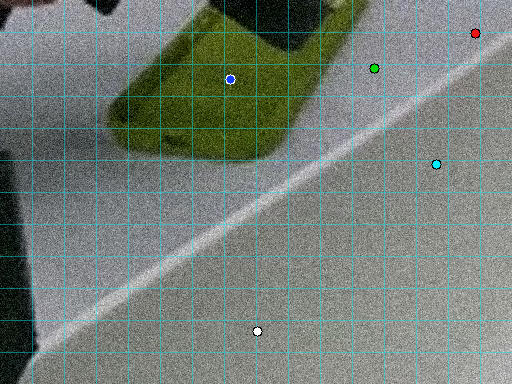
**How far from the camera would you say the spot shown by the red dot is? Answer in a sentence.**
The scene depth at the spot shown by the red dot is 15.0 inches.

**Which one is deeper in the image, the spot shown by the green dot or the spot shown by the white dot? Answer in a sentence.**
When the spot shown by the white dot and the spot shown by the green dot are compared by camera distance, the farther is the spot shown by the green dot.

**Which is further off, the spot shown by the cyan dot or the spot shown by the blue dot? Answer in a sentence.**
Between the spot shown by the cyan dot and the spot shown by the blue dot, the object deeper in the scene is the spot shown by the blue dot.

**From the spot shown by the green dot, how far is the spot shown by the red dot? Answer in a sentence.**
The real-world distance between the spot shown by the green dot and the spot shown by the red dot is approximately 2.1 inches.

